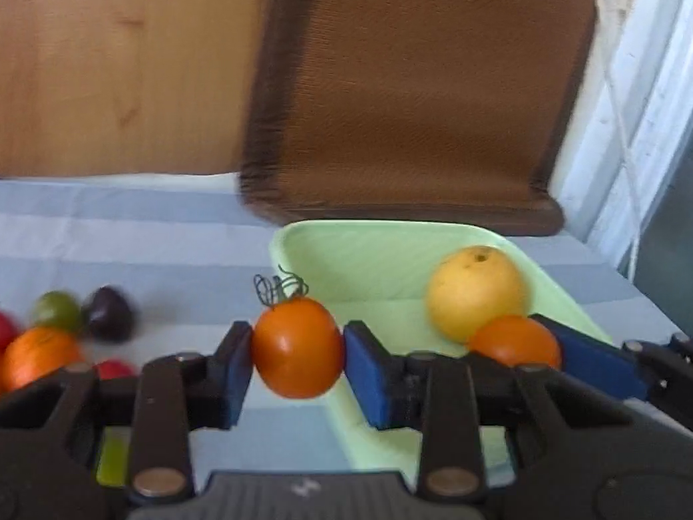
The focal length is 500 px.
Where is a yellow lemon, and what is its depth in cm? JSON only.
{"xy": [476, 293], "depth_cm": 26.8}
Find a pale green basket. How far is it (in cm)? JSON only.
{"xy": [359, 250], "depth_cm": 30.7}
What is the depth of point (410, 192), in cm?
48.5
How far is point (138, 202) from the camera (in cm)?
38.7
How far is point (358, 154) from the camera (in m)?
0.460
